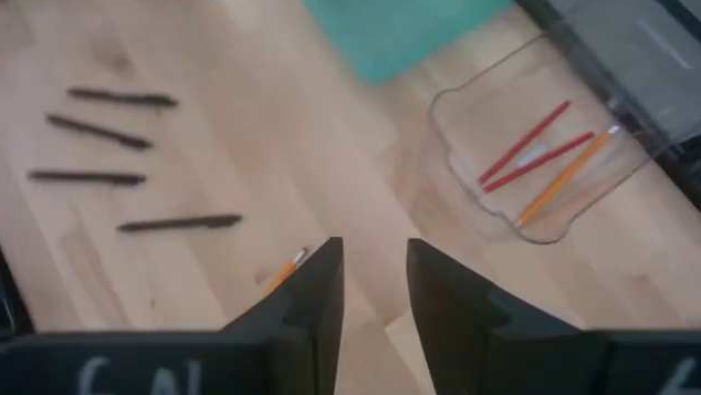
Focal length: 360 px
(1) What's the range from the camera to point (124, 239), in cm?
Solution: 41.1 cm
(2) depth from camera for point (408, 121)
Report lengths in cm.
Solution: 43.7 cm
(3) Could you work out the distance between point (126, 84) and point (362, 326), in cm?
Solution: 41.6 cm
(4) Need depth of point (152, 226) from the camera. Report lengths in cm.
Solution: 41.4 cm
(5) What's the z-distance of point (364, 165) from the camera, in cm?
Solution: 42.6 cm
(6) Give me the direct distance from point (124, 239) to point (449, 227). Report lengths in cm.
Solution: 37.4 cm
